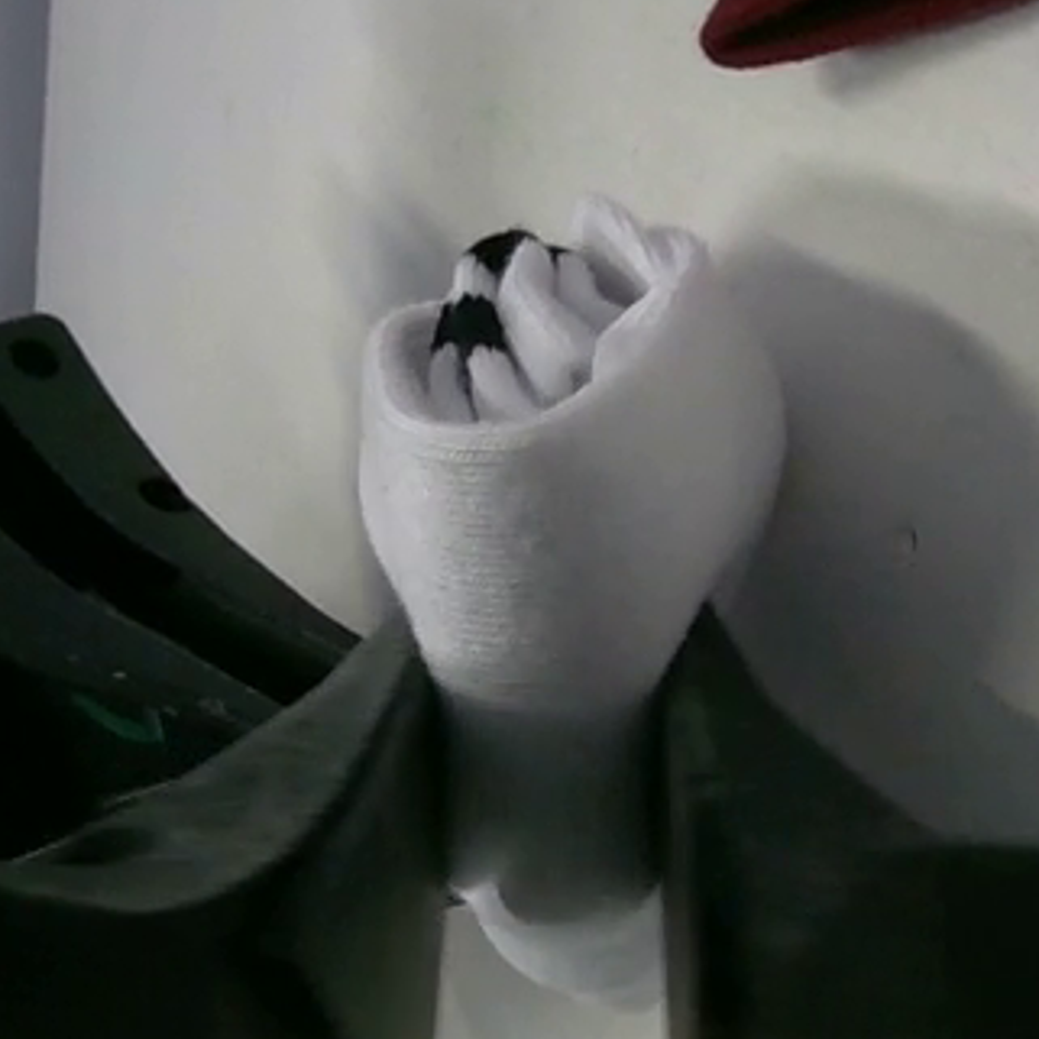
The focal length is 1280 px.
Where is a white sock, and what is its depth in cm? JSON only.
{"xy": [571, 445], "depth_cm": 11.0}
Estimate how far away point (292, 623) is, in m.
0.182
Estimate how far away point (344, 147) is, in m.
0.262
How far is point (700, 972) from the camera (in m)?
0.079
